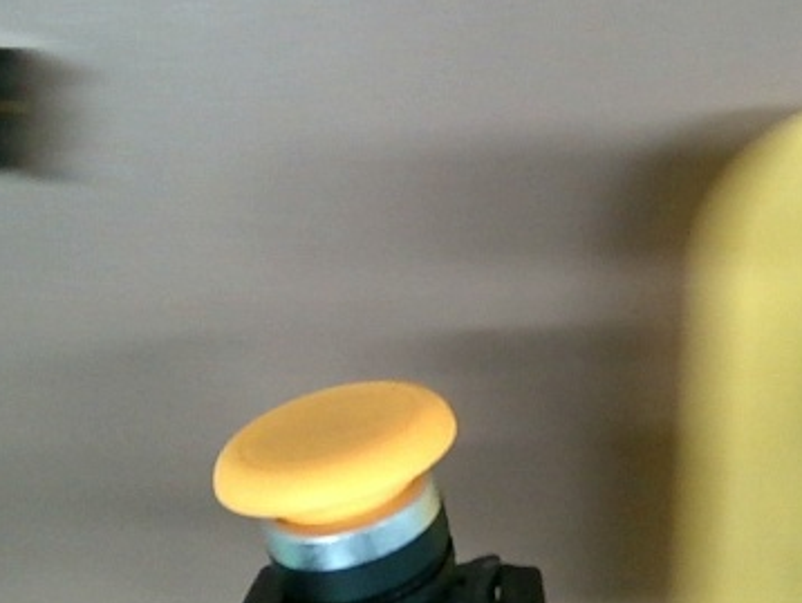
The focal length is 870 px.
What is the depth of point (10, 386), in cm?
22.9
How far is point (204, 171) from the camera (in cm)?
21.4
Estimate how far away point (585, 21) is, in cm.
20.4
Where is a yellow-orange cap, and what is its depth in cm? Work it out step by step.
Location: (325, 458)
Edges: (232, 510), (438, 397)
Apparent span = sqrt((438 - 232)^2 + (510 - 397)^2) = 235 px
Physical span: about 3.9 cm
Depth = focal length * physical span / apparent span = 870 * 3.9 / 235 = 14.4 cm
